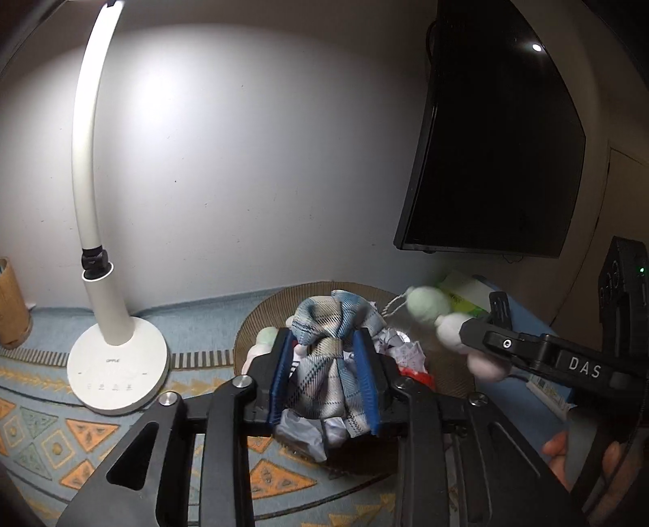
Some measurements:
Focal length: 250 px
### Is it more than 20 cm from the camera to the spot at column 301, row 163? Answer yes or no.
Yes

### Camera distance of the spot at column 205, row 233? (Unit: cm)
Roughly 29.7 cm

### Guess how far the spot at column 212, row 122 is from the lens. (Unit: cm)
Roughly 23.2 cm

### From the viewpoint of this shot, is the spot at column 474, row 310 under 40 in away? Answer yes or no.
Yes

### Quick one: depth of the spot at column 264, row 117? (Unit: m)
Roughly 0.253 m

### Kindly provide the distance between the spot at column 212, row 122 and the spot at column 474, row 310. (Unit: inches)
Roughly 20.5 in

